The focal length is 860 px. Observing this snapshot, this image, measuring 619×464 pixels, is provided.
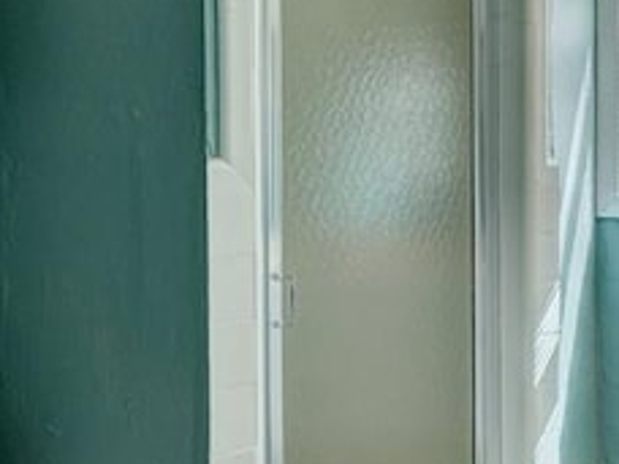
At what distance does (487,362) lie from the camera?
6.46 ft

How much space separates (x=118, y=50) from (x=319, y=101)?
0.43 m

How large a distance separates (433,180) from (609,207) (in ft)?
2.29

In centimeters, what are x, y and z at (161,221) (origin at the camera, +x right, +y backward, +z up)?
(-25, -146, 2)

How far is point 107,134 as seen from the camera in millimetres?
1531

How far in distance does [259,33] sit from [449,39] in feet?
1.84

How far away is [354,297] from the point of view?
1.86 metres

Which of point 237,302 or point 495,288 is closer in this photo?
point 237,302

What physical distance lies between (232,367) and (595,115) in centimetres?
140

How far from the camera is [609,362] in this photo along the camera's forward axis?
7.85 feet

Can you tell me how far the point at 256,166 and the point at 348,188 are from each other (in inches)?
15.8

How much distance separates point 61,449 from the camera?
1659mm

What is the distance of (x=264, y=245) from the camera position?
65.8 inches

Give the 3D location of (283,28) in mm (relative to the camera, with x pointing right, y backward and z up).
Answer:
(-49, -1669, 401)

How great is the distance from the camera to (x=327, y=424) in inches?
73.3

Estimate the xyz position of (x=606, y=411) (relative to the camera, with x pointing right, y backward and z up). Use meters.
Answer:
(0.83, -2.41, -0.49)

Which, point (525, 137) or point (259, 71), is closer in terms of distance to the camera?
point (259, 71)

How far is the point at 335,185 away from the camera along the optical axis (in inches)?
70.5

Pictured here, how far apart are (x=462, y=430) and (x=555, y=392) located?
0.75 ft

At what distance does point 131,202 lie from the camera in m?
1.50

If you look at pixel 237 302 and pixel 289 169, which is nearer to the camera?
pixel 237 302
